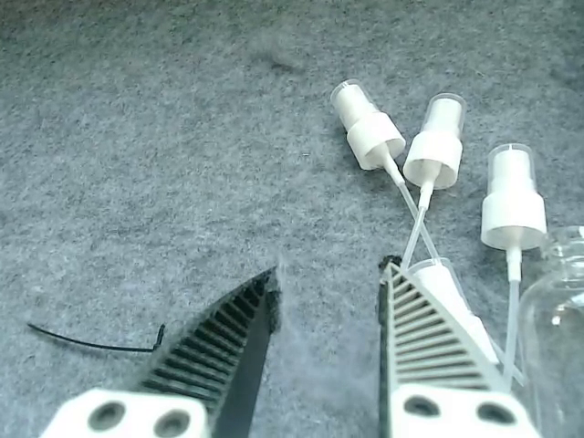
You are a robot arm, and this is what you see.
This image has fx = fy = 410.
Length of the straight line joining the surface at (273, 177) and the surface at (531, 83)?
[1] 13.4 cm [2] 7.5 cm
1
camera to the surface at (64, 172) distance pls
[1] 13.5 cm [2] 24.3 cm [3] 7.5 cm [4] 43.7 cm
2
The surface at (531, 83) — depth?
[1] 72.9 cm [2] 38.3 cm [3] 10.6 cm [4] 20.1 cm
4
